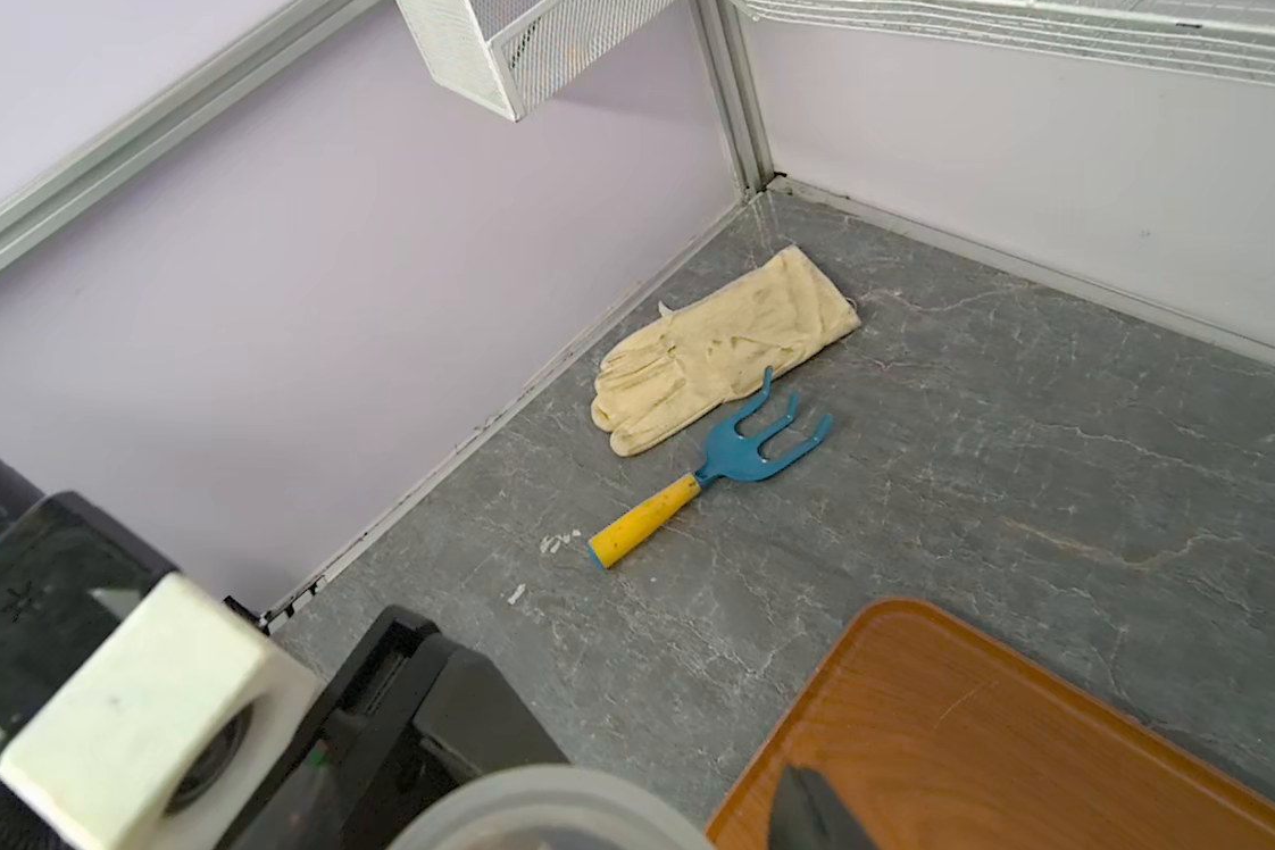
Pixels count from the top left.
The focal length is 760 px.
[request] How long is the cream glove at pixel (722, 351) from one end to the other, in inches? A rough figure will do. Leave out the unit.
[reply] 10
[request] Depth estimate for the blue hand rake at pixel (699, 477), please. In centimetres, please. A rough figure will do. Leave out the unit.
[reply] 63
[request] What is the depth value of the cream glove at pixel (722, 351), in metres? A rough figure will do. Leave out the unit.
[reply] 0.70
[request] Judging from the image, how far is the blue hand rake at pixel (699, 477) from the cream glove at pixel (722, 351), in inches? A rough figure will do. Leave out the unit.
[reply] 5
